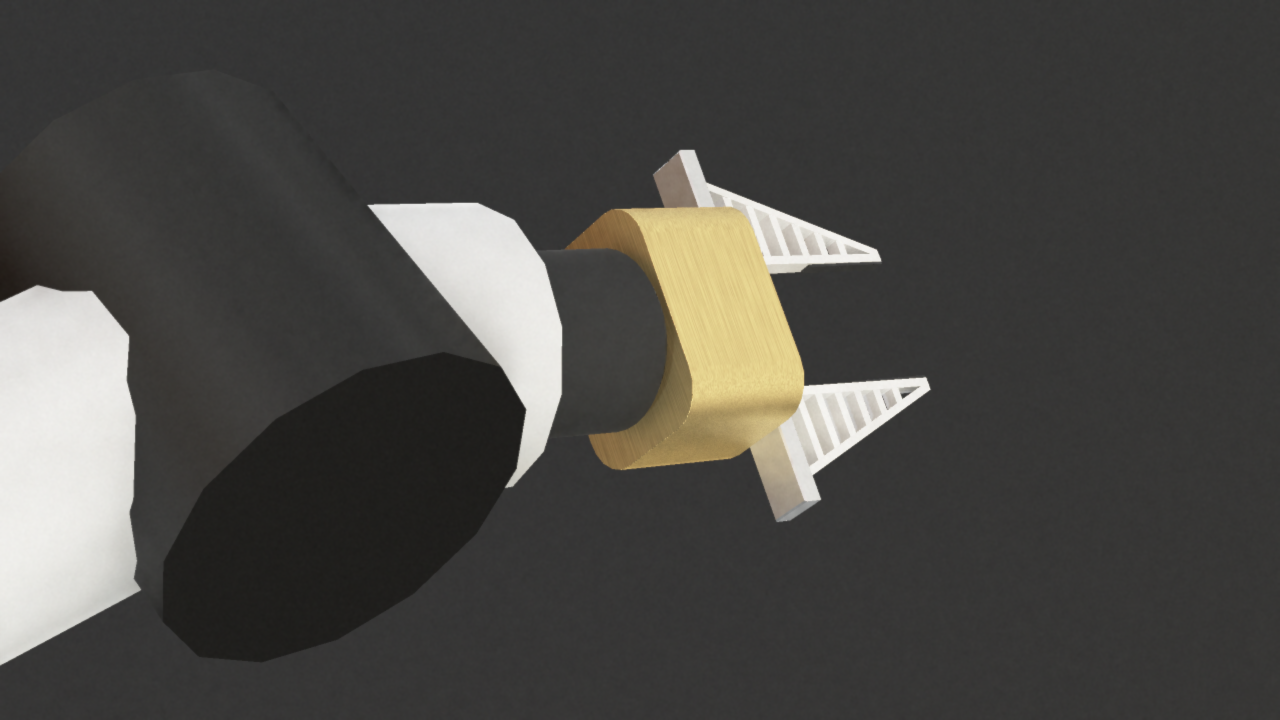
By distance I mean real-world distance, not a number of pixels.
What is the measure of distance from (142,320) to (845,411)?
22.7 cm

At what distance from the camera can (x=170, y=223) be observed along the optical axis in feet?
1.88

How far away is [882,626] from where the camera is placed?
1.66m

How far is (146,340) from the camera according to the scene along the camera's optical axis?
1.839ft

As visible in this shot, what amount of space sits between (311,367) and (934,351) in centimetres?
127.6

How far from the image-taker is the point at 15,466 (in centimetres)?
54.5

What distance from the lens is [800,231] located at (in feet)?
2.42

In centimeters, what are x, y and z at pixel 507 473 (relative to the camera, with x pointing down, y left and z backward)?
(2.7, 3.2, -61.1)

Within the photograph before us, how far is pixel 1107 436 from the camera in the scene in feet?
5.72

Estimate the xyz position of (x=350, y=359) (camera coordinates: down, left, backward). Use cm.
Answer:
(0.0, 6.3, -54.8)

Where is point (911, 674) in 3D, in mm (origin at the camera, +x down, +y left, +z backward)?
(204, -176, -1640)

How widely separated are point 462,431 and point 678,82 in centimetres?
138.6

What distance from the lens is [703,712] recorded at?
162.9 centimetres

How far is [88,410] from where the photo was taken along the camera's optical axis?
0.55 m

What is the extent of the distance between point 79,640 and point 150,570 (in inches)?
45.44

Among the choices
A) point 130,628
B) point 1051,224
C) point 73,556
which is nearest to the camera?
point 73,556

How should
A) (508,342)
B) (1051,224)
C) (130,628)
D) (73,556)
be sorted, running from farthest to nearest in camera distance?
(1051,224) > (130,628) > (508,342) > (73,556)

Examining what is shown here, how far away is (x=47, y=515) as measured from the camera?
0.55 m

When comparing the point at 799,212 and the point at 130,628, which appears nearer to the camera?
the point at 130,628

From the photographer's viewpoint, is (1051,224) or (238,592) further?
(1051,224)

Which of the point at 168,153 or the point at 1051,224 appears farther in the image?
the point at 1051,224

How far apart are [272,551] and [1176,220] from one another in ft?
4.51

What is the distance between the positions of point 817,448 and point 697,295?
2.42 inches
